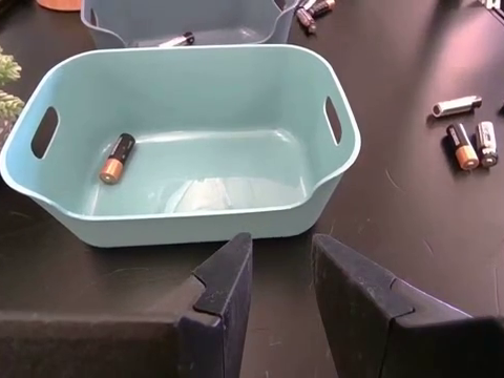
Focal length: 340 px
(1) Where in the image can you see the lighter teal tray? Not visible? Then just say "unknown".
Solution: (70, 200)
